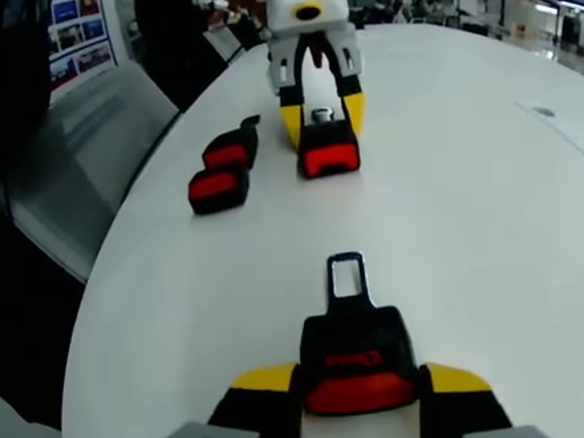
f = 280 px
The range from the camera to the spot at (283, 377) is 0.089 m.
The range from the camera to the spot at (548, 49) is 2.813 m.
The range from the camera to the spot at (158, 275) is 0.208 m.
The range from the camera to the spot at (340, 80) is 0.255 m.
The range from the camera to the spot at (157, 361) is 0.151 m.
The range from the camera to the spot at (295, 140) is 0.268 m.
